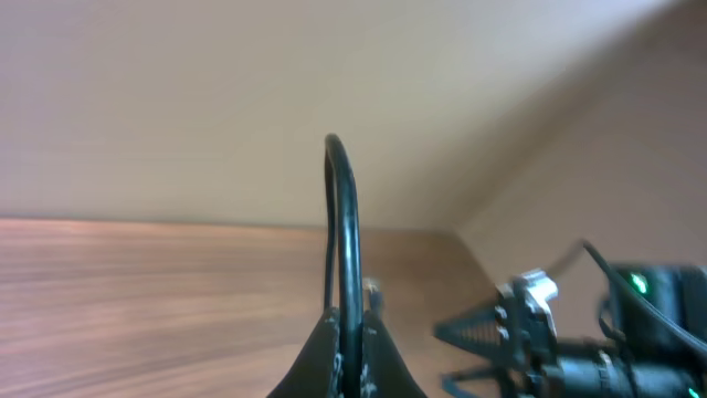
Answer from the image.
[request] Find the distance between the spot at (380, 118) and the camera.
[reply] 23.4 in
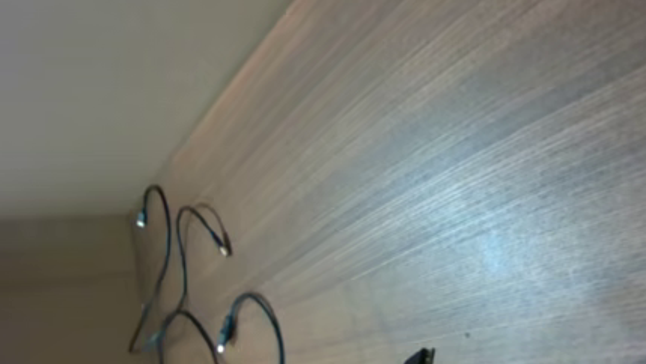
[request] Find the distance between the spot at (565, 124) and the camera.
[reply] 10.7 in
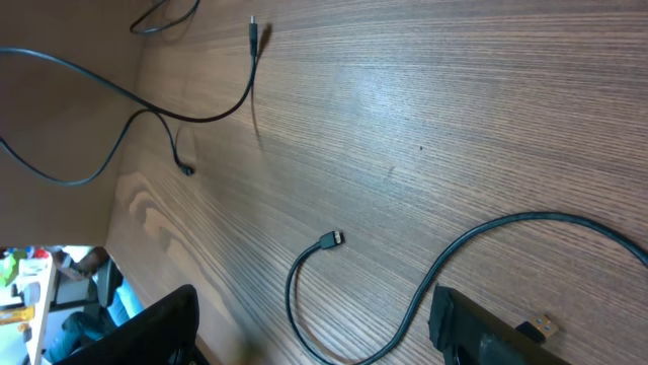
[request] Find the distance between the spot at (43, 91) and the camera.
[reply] 26.6 in
